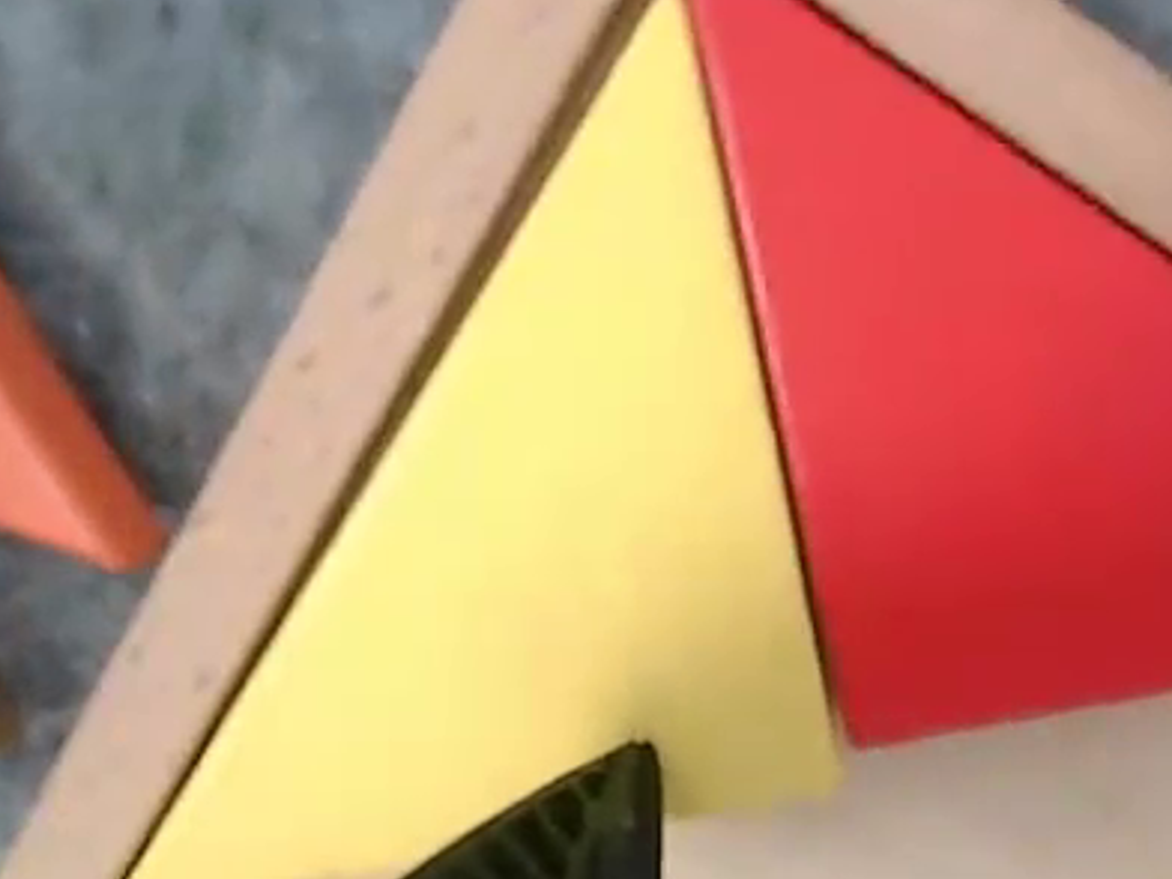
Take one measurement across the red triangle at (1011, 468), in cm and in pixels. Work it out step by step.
True size ~ 5.0 cm
Opposite edges: (843, 709), (1164, 251)
Size in pixels = sqrt((1164 - 843)**2 + (709 - 251)**2) = 559 px
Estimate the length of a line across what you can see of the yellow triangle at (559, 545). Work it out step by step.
True size ~ 4.9 cm
Opposite edges: (393, 446), (827, 706)
Size in pixels = sqrt((827 - 393)**2 + (706 - 446)**2) = 506 px
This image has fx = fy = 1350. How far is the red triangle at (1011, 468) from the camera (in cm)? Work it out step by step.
Distance from the camera = focal length * true size / size in pixels = 1350 * 5.0 / 559 = 12.1 cm
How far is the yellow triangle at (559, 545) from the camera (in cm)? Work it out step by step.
Distance from the camera = focal length * true size / size in pixels = 1350 * 4.9 / 506 = 13.1 cm
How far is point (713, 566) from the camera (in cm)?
13.1
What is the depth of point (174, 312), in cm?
14.4
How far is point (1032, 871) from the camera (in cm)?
14.4
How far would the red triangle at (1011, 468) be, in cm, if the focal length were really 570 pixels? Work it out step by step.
Distance from the camera = focal length * true size / size in pixels = 570 * 5.0 / 559 = 5.1 cm
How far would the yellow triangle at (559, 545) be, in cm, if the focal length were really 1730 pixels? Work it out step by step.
Distance from the camera = focal length * true size / size in pixels = 1730 * 4.9 / 506 = 16.8 cm
